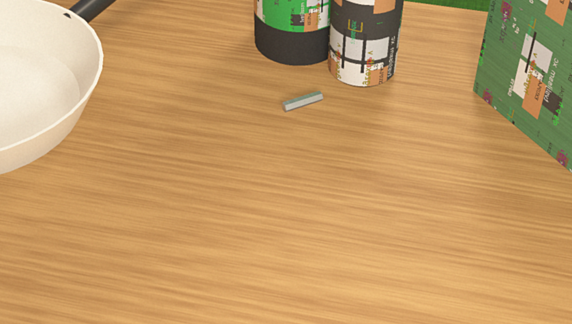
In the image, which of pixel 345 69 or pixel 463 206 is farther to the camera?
pixel 345 69

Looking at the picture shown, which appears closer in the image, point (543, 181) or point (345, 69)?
point (543, 181)

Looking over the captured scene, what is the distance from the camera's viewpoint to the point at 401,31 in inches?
35.19

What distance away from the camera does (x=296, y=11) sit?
0.806 m

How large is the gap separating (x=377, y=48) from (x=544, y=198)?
200mm

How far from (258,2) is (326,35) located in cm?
7.3

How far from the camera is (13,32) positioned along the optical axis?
0.860m

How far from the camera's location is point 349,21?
77.5cm

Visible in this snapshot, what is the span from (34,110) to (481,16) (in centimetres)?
46.3

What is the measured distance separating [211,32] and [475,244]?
14.32 inches

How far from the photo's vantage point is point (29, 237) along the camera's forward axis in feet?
2.249

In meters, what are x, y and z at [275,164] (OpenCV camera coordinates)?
(-0.009, 0.002, 0.748)

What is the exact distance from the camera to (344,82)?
2.701 feet

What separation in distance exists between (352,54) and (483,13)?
199 mm

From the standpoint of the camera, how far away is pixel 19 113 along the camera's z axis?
0.788 metres

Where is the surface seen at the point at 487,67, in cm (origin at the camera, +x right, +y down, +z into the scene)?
(18.3, -8.6, 79.1)

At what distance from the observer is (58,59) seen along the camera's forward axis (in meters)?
0.847

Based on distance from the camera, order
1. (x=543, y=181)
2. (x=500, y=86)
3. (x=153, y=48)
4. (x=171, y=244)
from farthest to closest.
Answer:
1. (x=153, y=48)
2. (x=500, y=86)
3. (x=543, y=181)
4. (x=171, y=244)

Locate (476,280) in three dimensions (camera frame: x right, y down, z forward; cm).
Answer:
(14.4, 8.9, 65.7)

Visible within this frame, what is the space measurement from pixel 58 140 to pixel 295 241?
23.2 cm

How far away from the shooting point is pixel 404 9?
92.2 centimetres

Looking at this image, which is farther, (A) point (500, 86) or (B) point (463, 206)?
(A) point (500, 86)

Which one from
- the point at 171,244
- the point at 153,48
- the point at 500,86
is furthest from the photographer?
the point at 153,48
